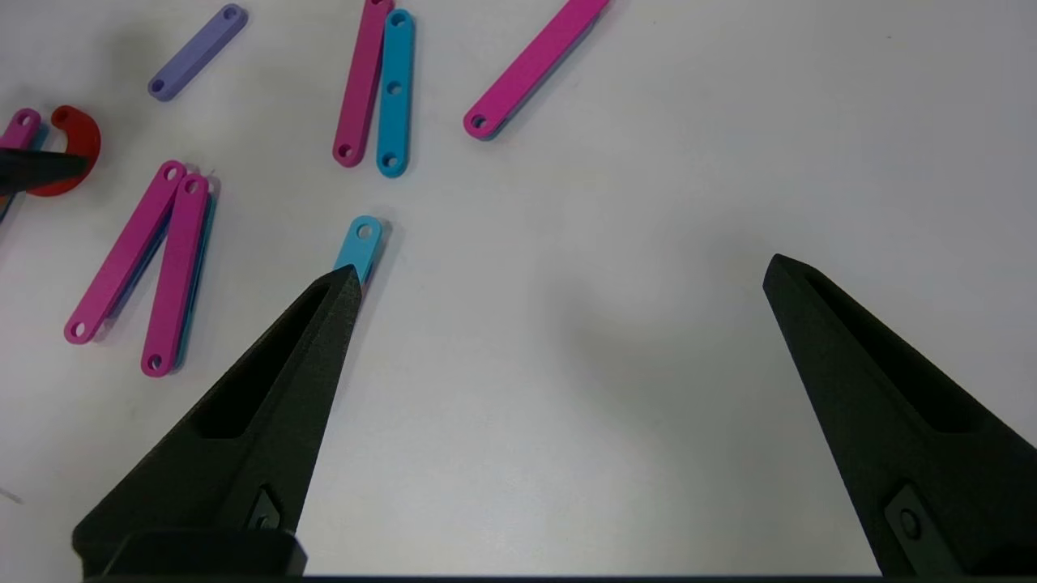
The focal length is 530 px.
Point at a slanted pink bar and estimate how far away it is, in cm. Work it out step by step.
Pixel: (138, 233)
Edges: (74, 343), (181, 164)
Size in pixels = √((181 - 74)² + (343 - 164)²) = 209 px
True size ≈ 12.8 cm
Distance from the camera = focal length × true size / size in pixels = 530 × 12.8 / 209 = 32.5 cm
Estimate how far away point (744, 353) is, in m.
0.28
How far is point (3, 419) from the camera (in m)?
0.33
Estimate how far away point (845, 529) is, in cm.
25.0
